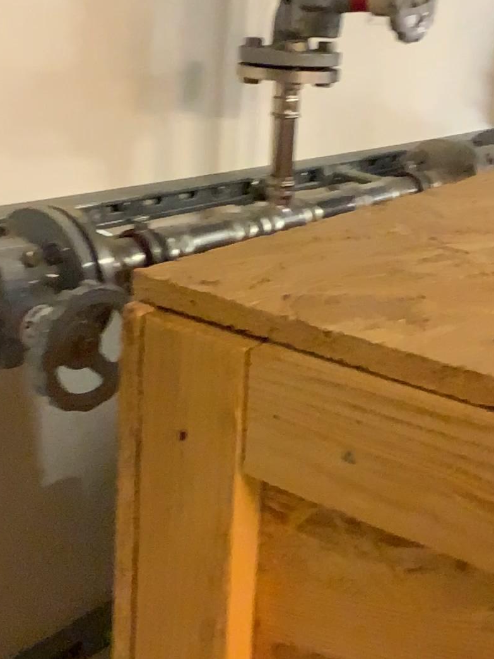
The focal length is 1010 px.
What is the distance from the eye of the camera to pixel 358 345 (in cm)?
41

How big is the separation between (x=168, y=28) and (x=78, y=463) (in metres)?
0.64

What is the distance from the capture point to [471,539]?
1.26 ft

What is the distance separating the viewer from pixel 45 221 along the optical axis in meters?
1.09

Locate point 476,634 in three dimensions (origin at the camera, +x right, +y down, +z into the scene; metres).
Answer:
(0.09, 0.13, 0.42)

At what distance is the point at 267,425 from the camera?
431 mm

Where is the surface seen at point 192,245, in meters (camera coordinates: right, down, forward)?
(-0.07, -0.11, 1.31)

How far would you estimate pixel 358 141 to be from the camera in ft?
6.05

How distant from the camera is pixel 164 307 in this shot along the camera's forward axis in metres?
0.46

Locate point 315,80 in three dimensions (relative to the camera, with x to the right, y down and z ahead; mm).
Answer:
(97, -354, 1428)

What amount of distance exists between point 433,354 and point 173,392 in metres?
0.13

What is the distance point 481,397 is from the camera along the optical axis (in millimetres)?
376

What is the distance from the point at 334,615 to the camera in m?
0.46

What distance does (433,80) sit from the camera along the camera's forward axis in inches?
79.2
